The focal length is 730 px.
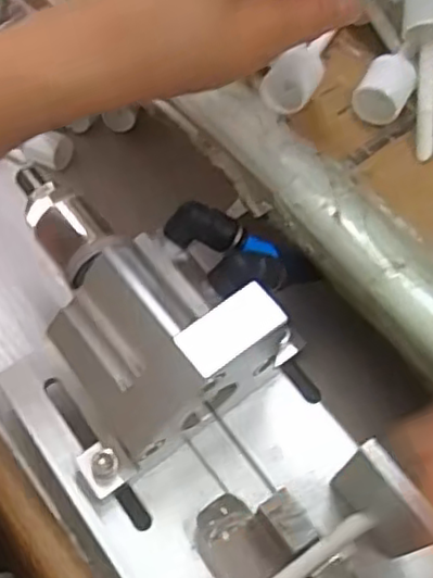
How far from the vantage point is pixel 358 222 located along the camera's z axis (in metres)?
0.28

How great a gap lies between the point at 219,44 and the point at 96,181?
0.22 metres

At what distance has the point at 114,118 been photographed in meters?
0.43

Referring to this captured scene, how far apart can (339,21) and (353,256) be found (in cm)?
8.3

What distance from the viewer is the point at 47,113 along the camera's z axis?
0.23 m

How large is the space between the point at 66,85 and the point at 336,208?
11.2 centimetres

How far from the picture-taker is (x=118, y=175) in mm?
443

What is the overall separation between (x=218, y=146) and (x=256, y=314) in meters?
0.08

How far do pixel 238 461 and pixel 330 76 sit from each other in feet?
0.57

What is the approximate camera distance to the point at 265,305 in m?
0.26

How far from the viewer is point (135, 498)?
11.84 inches

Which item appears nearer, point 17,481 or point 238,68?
point 238,68

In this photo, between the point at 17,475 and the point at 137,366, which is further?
the point at 17,475

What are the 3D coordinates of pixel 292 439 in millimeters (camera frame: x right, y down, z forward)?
(31, 63, 313)

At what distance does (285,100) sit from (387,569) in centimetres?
19.3

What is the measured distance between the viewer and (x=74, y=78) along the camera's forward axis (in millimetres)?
219

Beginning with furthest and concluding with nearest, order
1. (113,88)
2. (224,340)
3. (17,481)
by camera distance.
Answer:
(17,481), (224,340), (113,88)

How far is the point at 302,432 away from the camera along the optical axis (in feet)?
1.03

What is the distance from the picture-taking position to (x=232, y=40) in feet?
0.75

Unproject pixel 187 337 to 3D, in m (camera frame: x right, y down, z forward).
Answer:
(-0.011, 0.017, 0.259)

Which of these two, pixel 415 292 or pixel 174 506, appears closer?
pixel 415 292

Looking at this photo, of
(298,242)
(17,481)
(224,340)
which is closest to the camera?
(224,340)

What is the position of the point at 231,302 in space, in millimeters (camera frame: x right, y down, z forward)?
(5, 5, 264)
